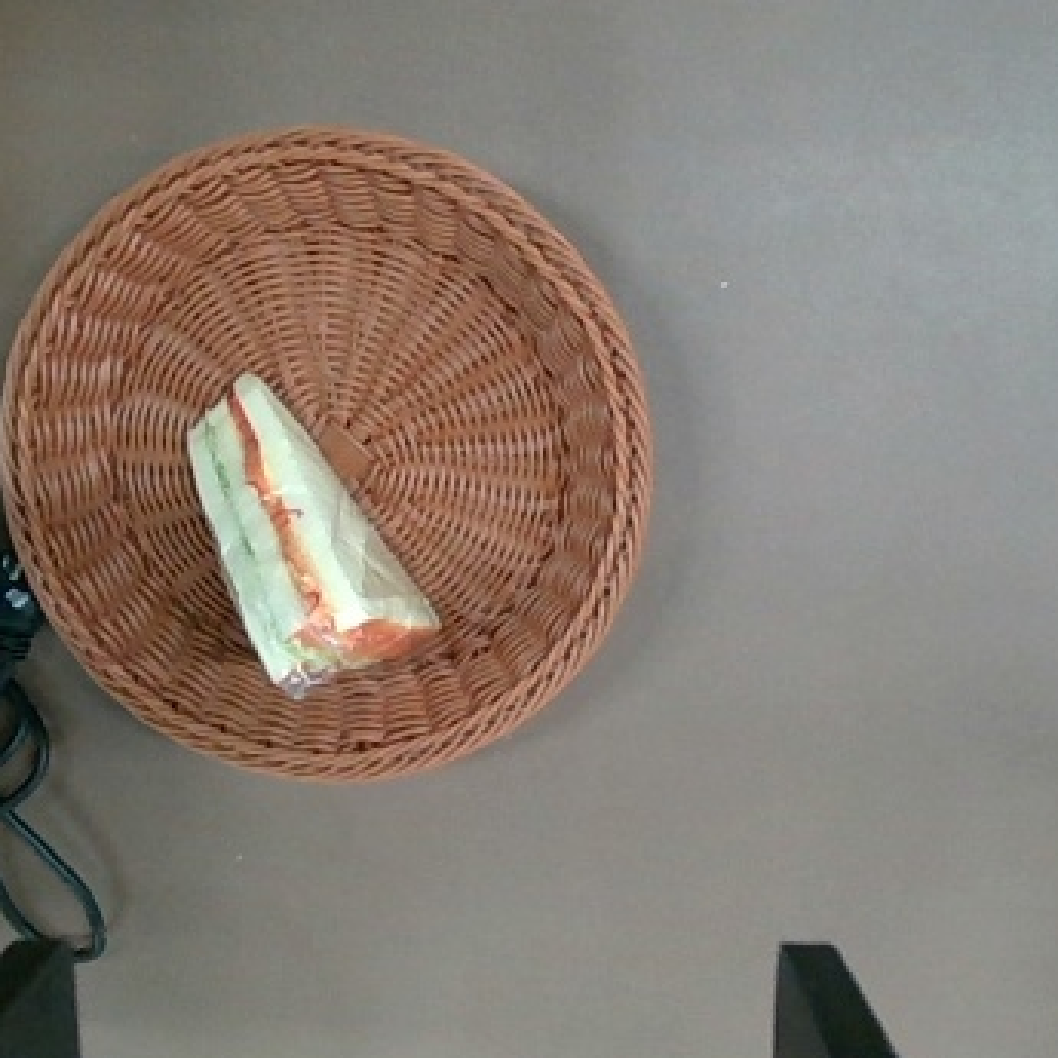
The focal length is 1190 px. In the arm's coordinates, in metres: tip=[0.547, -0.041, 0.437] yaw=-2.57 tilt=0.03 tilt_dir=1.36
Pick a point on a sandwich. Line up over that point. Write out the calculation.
Sandwich: pixel (305, 544)
Spot straight below the gripper: (513, 524)
Gap right in the picture ≈ -0.084 m
Gap up in the picture ≈ 0.004 m
Picture right, in the arm's axes = (cos(yaw), sin(yaw)) = (cos(-2.57), sin(-2.57)) = (-0.841, -0.541)
Picture up, in the arm's axes = (-sin(yaw), cos(yaw)) = (0.541, -0.841)
Move = gap right × picture right + gap up × picture up = -0.084 × (-0.841, -0.541) + 0.004 × (0.541, -0.841) = (0.073, 0.042) m
Target = tip + move = (0.547, -0.041) + (0.073, 0.042) = (0.620, 0.001) m
Distance to move = √(0.073² + 0.042²) = 0.084 m
Lined up before the move (within 0.02 m)? 0.084 ≥ 0.02, so no
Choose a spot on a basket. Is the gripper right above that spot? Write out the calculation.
Basket: pixel (516, 323)
Spot straight below the gripper: (513, 524)
Gap right in the picture ≈ 0.003 m
Gap up in the picture ≈ 0.095 m
Picture right, in the arm's axes = (cos(yaw), sin(yaw)) = (cos(-2.57), sin(-2.57)) = (-0.841, -0.541)
Picture up, in the arm's axes = (-sin(yaw), cos(yaw)) = (0.541, -0.841)
Move = gap right × picture right + gap up × picture up = 0.003 × (-0.841, -0.541) + 0.095 × (0.541, -0.841) = (0.049, -0.082) m
Target = tip + move = (0.547, -0.041) + (0.049, -0.082) = (0.596, -0.123) m
Distance to move = √(0.049² + (-0.082)²) = 0.096 m
Lined up (within 0.02 m)? 0.096 ≥ 0.02, so no
